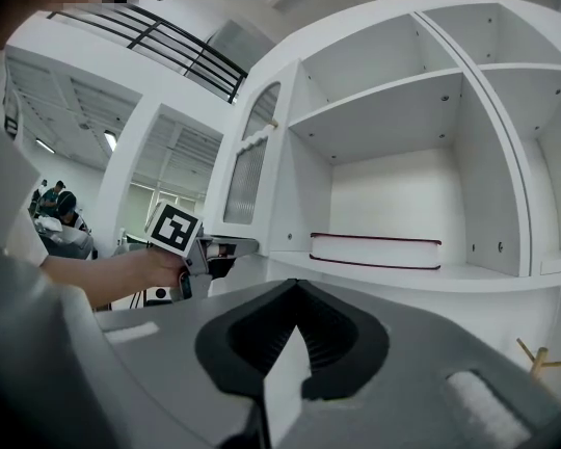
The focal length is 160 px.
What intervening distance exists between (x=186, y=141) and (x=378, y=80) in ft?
7.978

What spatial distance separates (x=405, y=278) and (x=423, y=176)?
1.052 feet

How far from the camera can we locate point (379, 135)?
0.299 m

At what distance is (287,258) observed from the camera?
28.9cm

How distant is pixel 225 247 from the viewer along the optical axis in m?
0.262

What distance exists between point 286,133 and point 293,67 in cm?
30.4

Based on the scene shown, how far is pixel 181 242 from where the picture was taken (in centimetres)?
20.3

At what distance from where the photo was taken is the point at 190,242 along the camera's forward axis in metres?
0.209

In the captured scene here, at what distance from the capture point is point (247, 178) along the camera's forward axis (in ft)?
1.426

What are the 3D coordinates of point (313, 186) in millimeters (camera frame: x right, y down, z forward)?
(90, -105, 419)

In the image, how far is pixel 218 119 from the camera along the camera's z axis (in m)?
1.486

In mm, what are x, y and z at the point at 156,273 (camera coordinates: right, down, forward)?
(-185, 77, 204)

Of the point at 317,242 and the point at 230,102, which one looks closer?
the point at 317,242

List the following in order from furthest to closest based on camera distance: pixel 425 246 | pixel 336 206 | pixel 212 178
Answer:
pixel 212 178, pixel 336 206, pixel 425 246

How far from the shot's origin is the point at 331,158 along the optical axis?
1.476 feet

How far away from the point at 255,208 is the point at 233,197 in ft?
0.523

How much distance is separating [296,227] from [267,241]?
0.089 m

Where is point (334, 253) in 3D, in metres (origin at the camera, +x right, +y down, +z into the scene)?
(0.088, 0.049, 0.252)

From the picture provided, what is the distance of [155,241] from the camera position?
182 millimetres

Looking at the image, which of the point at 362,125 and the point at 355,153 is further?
the point at 355,153

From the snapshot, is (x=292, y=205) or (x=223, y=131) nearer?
(x=292, y=205)

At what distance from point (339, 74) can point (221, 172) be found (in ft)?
3.821

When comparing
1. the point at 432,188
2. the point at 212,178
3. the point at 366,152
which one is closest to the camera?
the point at 432,188
